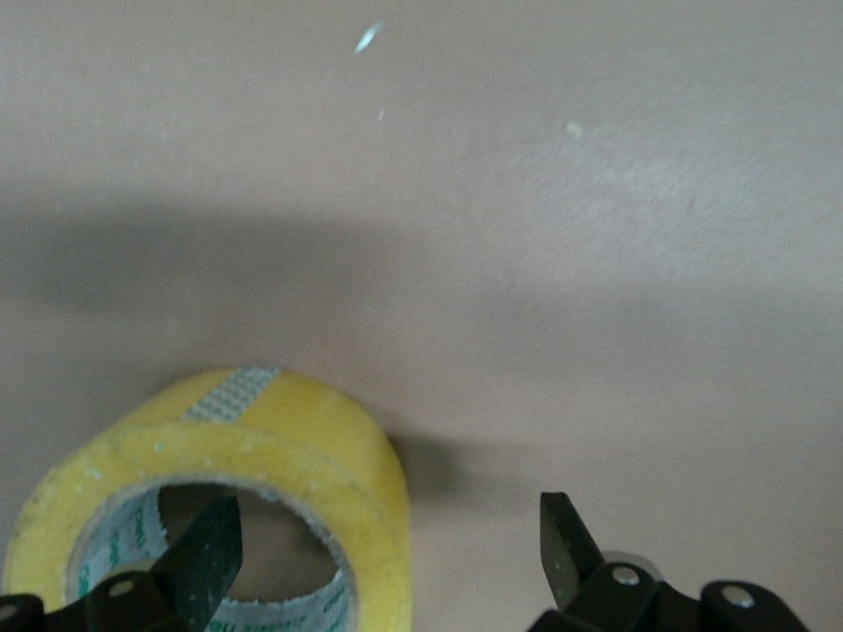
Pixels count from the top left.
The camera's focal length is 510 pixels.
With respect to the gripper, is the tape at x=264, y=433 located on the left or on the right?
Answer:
left
